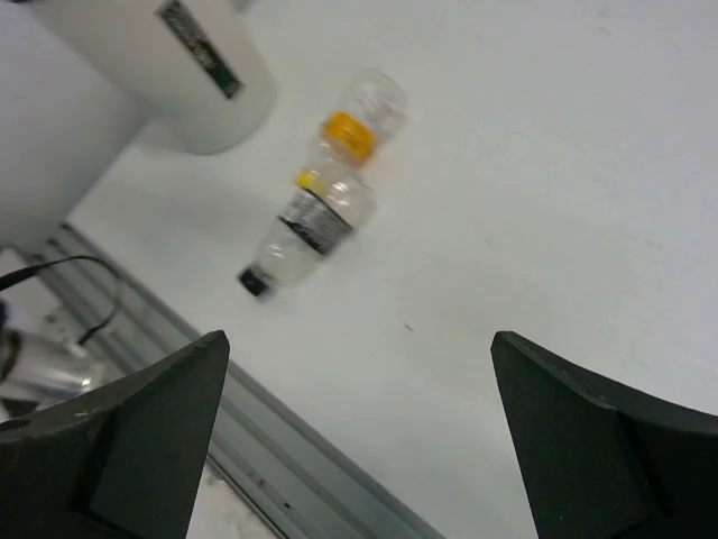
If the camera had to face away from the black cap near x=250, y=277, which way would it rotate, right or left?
right
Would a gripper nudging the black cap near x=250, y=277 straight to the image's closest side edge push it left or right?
left
